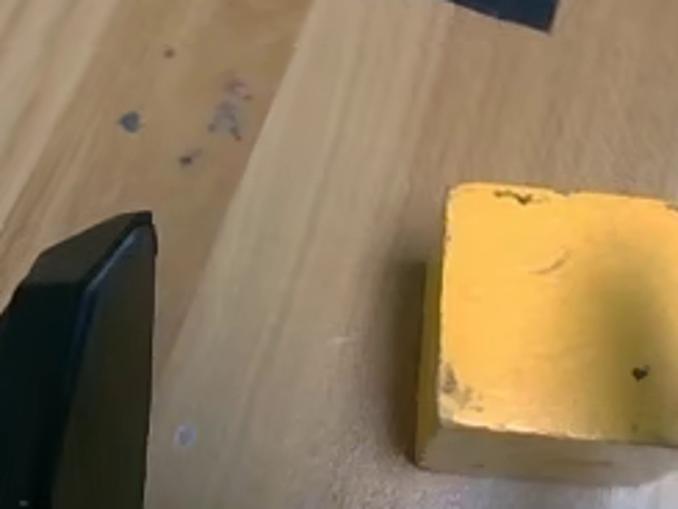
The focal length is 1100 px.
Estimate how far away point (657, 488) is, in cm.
18.6
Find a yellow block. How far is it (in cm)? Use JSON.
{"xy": [565, 358], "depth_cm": 15.6}
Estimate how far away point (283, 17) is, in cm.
22.5
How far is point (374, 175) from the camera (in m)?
0.211
